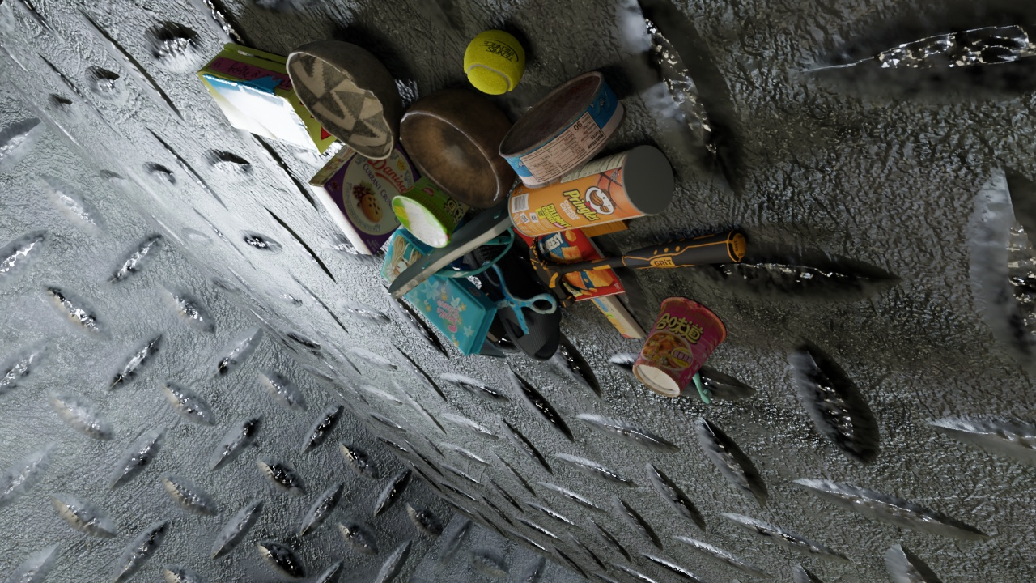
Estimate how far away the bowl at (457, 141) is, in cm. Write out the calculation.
Edge pixels: (462, 88), (462, 203)
True size across the view ≈ 14.6 cm
Size in pixels = 203 - 88 = 115 px
Focal length ≈ 740 px
Depth = focal length × true size / size in pixels = 740 × 14.6 / 115 = 93.9 cm
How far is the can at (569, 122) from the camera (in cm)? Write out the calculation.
Edge pixels: (513, 170), (613, 91)
True size across the view ≈ 13.0 cm
Size in pixels = √((613 - 513)² + (170 - 91)²) = 127 px
Depth = focal length × true size / size in pixels = 740 × 13.0 / 127 = 75.7 cm
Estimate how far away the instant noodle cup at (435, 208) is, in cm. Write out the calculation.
Edge pixels: (393, 197), (451, 236)
True size across the view ≈ 9.9 cm
Size in pixels = √((451 - 393)² + (236 - 197)²) = 70 px
Depth = focal length × true size / size in pixels = 740 × 9.9 / 70 = 104.7 cm
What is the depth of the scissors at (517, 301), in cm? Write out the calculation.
Edge pixels: (492, 263), (539, 314)
True size across the view ≈ 10.3 cm
Size in pixels = √((539 - 492)² + (314 - 263)²) = 69 px
Depth = focal length × true size / size in pixels = 740 × 10.3 / 69 = 110.5 cm
